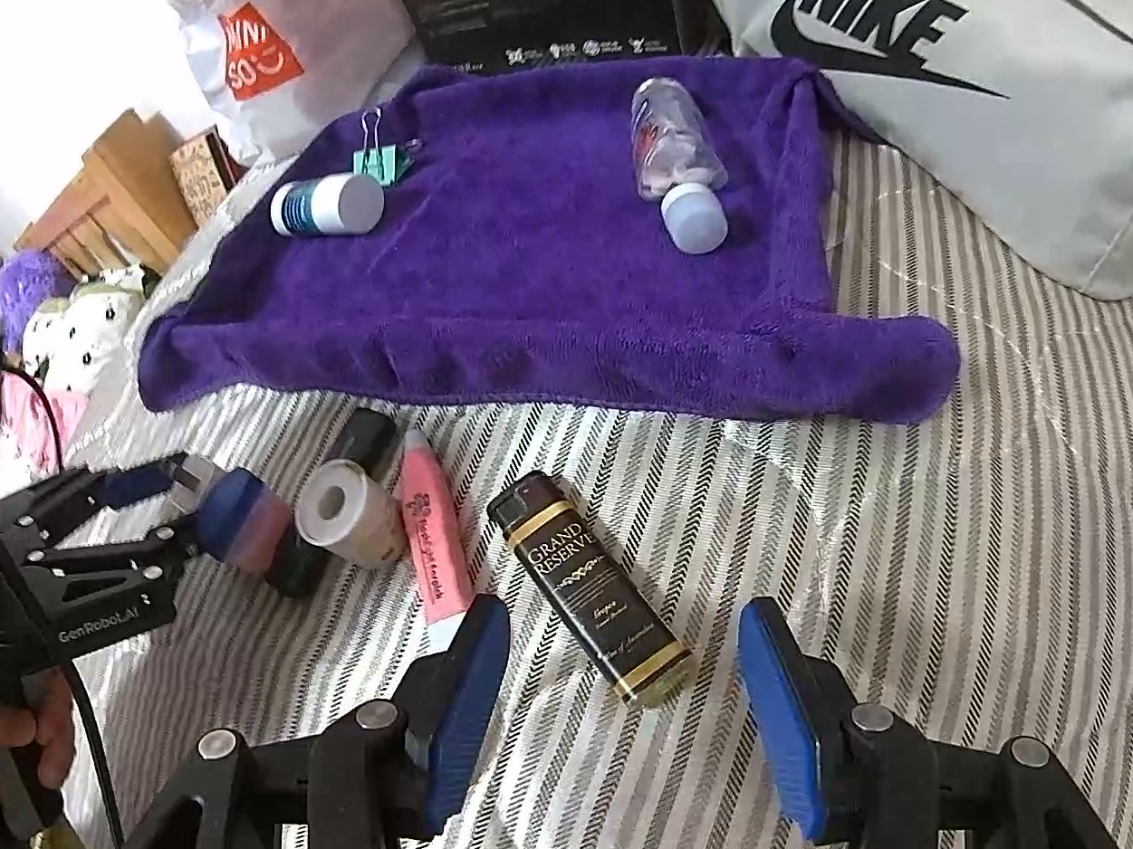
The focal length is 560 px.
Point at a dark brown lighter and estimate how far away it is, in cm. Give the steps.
Pixel: (615, 625)
Opposite edges: (559, 614), (619, 566)
Size in the image = √((619 - 559)² + (614 - 566)²) = 77 px
Real size ≈ 2.2 cm
Depth = focal length × real size / size in the image = 560 × 2.2 / 77 = 16.0 cm
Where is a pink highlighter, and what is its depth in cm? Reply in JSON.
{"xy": [429, 515], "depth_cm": 17.4}
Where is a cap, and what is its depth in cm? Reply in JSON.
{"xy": [696, 221], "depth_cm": 19.8}
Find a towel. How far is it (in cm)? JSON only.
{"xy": [514, 270], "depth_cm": 22.9}
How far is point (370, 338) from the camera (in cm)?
18.4
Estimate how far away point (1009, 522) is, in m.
0.146
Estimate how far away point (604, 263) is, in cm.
21.9
